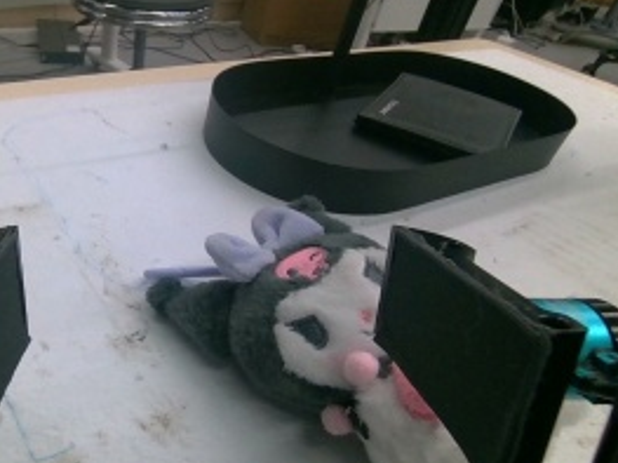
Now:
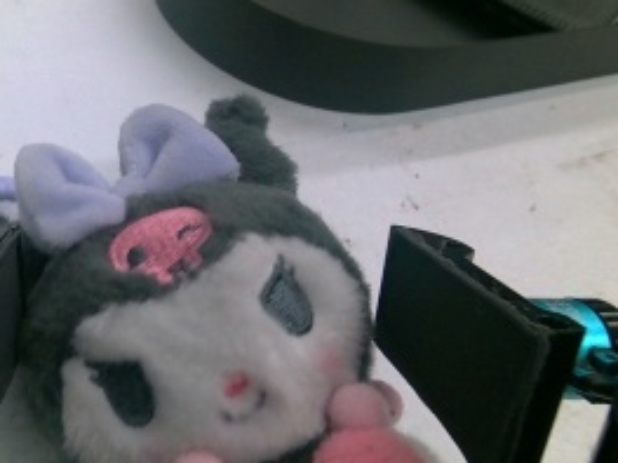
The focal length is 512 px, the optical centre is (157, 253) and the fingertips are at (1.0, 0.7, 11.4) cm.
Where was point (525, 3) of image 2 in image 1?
[447, 139]
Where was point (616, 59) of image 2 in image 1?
[514, 168]
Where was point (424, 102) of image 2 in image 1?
[406, 204]
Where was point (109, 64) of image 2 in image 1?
[202, 200]
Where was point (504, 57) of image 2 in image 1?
[448, 173]
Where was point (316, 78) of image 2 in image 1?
[339, 195]
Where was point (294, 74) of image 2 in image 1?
[325, 194]
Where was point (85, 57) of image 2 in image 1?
[186, 197]
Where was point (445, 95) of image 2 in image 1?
[417, 198]
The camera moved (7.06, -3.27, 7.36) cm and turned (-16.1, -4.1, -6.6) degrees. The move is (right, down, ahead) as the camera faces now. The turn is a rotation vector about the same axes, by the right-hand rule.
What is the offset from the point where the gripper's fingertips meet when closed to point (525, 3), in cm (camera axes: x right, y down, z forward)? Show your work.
Same point in image 1: (447, 139)
Lens distortion: small
Corrected for the turn = (447, 139) rotated by (16.1, 4.1, 6.6) degrees = (554, 7)
Shift in x = 554 - 525 = 29 px
Pixels from centre = 554 - 157 = 397 px
Depth = (focal length · move right - pixels from centre · move ahead) / shift = (512 · 7.06 - 397 · 7.36) / 29 = (3614.72 - 2921.92) / 29 = 692.8 / 29 = 23.9 cm
Right of the camera ≈ 17.4 cm
Down from the camera ≈ -11.8 cm
Offset = (right, down, depth) - fingertips = (17.4, -11.8, 23.9) - (1.0, 0.7, 11.4) = (16.4, -12.5, 12.5) cm
Is that point where the fingertips would close? no
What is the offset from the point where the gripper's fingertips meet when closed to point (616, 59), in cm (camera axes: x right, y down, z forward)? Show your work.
Same point in image 1: (514, 168)
Lens distortion: small
Corrected for the turn = (514, 168) rotated by (16.1, 4.1, 6.6) degrees = (623, 51)
Shift in y = 51 - 59 = -8 px, too small to triangulate
Estimated depth ≈ 22.1 cm
Right of the camera ≈ 20.0 cm
Down from the camera ≈ -8.5 cm
Offset = (right, down, depth) - fingertips = (20.0, -8.5, 22.1) - (1.0, 0.7, 11.4) = (19.0, -9.2, 10.7) cm
Is that point where the fingertips would close? no
